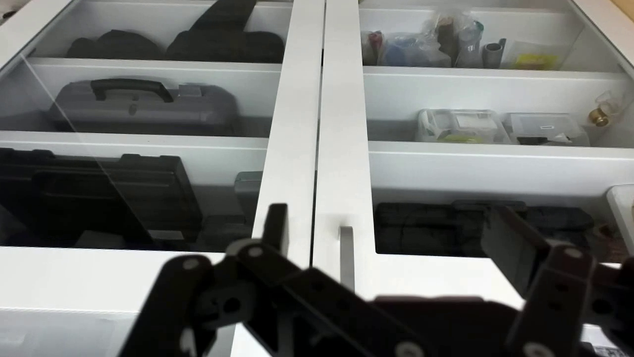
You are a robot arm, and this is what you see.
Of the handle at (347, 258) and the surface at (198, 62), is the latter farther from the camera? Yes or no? yes
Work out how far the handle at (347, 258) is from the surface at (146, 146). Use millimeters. 382 millimeters
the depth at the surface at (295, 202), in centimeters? 42.0 centimeters
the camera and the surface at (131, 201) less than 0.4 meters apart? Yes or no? no
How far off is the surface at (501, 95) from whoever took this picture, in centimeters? 72.3 centimeters
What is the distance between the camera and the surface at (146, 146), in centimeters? 55.6 centimeters
